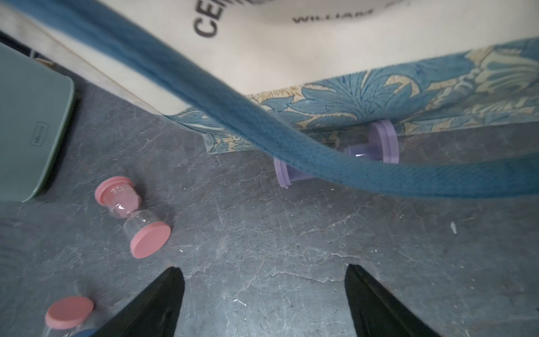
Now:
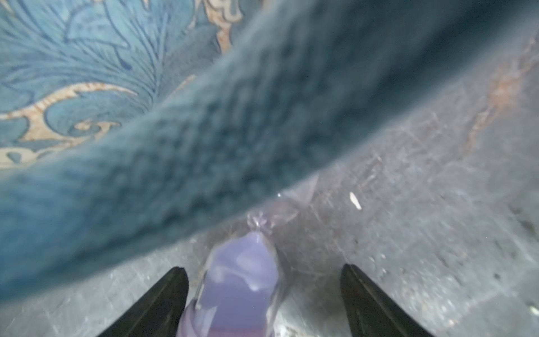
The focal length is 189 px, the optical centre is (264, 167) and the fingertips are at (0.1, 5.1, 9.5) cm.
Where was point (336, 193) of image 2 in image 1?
[441, 218]
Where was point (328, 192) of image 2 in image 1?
[436, 215]
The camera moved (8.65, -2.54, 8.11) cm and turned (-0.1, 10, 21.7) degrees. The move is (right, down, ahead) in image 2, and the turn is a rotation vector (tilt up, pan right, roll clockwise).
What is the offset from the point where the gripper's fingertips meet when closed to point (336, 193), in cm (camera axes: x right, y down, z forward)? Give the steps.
Match in image 1: (441, 218)
Lens distortion: small
Without the rotation = (441, 218) rotated by (0.1, -10, -21.7) degrees = (393, 157)
Parallax in x = 393 - 336 = 57 px
Pixels from centre = 393 - 264 = 129 px
Depth = (focal length * move right - pixels from centre * move ahead) / parallax = (189 * 8.65 - 129 * 8.11) / 57 = (1634.85 - 1046.19) / 57 = 588.66 / 57 = 10.3 cm
Right of the camera = (x - centre x) * depth / focal length = (336 - 264) * 10.3 / 189 = 3.9 cm
Down from the camera = (y - centre y) * depth / focal length = (193 - 167) * 10.3 / 189 = 1.4 cm
Offset = (right, down, depth) - fingertips = (3.9, 1.4, 10.3) - (0.1, 5.1, 9.5) = (3.8, -3.7, 0.8) cm
Would closing now pinch that exact spot? no
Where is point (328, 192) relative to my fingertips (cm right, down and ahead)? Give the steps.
Match in image 1: (436, 215)
Lens distortion: small
Without the rotation = (436, 215) rotated by (0.1, -10, -21.7) degrees = (388, 156)
Parallax in x = 388 - 328 = 60 px
Pixels from centre = 388 - 264 = 124 px
Depth = (focal length * move right - pixels from centre * move ahead) / parallax = (189 * 8.65 - 124 * 8.11) / 60 = (1634.85 - 1005.64) / 60 = 629.21 / 60 = 10.5 cm
Right of the camera: about 3.6 cm
Down from the camera: about 1.2 cm
Offset = (right, down, depth) - fingertips = (3.6, 1.2, 10.5) - (0.1, 5.1, 9.5) = (3.5, -3.9, 1.0) cm
Would closing now pinch that exact spot? no
